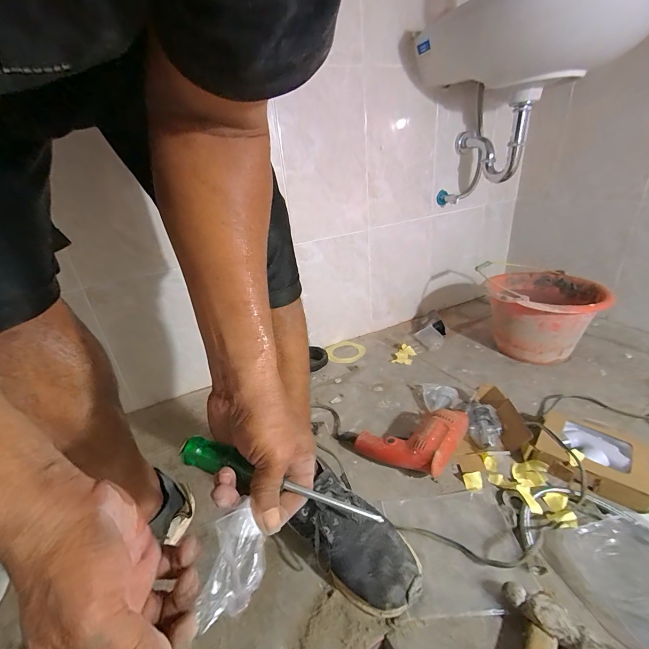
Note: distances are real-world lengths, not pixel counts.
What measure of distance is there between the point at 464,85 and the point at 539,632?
3.762 feet

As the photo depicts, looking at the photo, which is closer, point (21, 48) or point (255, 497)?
point (21, 48)

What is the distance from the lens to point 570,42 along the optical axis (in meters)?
0.740

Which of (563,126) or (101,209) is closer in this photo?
(101,209)

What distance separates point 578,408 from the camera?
0.740 m

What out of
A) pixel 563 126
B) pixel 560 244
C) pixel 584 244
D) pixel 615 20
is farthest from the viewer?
pixel 560 244

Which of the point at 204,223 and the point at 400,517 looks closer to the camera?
the point at 204,223

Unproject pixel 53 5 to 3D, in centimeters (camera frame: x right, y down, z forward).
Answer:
(-12.9, -15.2, 15.6)

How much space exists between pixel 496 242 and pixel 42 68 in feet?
4.636

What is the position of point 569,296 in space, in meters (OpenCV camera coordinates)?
(0.717, -0.082, 0.958)

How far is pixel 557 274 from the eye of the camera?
988 mm

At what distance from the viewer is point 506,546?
48.7 centimetres

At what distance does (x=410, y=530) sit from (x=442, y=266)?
0.912m

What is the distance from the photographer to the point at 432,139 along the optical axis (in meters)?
0.987

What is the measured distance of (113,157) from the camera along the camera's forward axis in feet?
2.103

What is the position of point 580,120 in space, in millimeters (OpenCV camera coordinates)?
(724, -577, 925)

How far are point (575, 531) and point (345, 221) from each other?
2.699 ft

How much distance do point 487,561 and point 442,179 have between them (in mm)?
1007

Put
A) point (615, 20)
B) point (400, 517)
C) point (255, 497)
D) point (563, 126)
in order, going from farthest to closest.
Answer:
point (563, 126) > point (615, 20) > point (400, 517) > point (255, 497)

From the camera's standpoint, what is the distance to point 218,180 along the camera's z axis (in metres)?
0.267

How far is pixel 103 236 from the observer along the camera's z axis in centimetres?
69.2

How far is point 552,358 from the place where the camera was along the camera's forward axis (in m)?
0.917

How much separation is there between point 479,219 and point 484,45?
52.6 centimetres
